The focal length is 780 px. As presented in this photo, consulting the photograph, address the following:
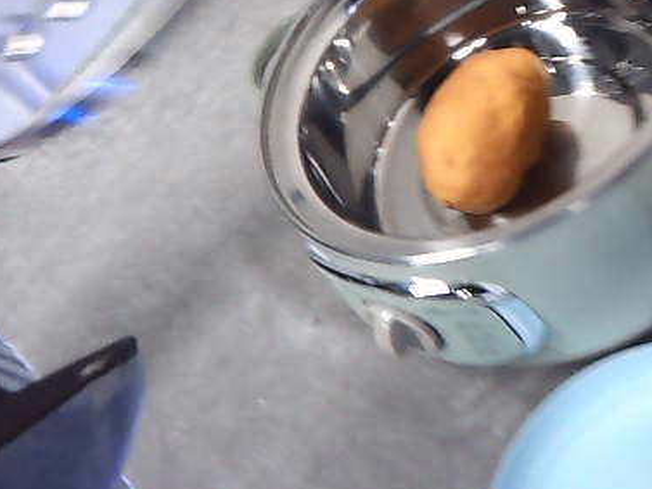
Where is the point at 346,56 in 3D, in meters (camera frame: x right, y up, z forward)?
(0.012, 0.109, 0.447)

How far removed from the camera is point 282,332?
1.713 ft

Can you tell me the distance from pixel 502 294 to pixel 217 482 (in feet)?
0.818

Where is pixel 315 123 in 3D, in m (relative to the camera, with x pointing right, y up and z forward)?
(-0.006, 0.068, 0.435)

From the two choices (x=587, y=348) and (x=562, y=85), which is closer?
(x=587, y=348)

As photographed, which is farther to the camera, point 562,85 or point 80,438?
point 562,85

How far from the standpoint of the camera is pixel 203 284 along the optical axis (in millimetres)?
585

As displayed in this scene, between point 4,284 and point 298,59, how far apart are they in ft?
1.324

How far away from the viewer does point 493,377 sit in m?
0.425

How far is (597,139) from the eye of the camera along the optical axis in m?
0.430

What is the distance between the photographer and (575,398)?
0.373 metres

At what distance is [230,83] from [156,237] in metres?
0.152

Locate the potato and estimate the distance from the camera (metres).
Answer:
[483, 130], 0.377 metres

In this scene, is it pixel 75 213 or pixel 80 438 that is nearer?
pixel 80 438

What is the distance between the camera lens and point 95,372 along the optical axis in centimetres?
11.8

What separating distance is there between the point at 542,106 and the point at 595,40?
7.7 cm

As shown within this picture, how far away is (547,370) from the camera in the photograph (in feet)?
1.345

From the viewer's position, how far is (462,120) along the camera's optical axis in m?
0.382
